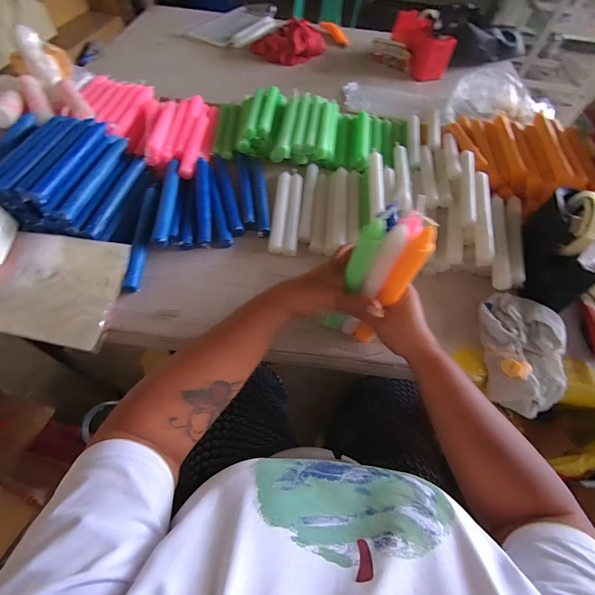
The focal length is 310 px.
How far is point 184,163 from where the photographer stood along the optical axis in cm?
56.7

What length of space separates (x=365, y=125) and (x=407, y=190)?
256 mm

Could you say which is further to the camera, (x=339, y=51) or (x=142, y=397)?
(x=339, y=51)

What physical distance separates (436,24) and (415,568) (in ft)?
3.652

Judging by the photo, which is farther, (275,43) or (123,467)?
(275,43)

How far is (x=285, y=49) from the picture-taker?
0.873 meters

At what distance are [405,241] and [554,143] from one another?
1.723 ft

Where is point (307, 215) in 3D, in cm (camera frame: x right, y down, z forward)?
(1.7, -14.2, 54.6)

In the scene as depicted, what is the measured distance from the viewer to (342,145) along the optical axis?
67.2cm

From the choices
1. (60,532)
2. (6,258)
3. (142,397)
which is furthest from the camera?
(6,258)

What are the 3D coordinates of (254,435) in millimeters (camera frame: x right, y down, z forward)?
(-70, 225, 512)

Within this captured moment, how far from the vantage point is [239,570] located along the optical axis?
185mm

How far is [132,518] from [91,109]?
72.9 cm

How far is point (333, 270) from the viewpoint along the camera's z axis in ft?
1.166

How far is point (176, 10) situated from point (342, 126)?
83.1 centimetres

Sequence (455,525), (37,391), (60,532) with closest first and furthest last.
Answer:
(60,532) → (455,525) → (37,391)

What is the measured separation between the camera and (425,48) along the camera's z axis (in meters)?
0.849

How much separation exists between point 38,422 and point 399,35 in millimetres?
1407

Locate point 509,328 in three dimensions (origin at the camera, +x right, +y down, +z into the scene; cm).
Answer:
(29.4, 4.2, 43.5)

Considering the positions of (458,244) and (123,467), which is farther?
(458,244)

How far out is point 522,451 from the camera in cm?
31.4

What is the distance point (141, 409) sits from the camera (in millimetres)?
292

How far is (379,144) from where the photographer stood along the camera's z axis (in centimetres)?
68.1
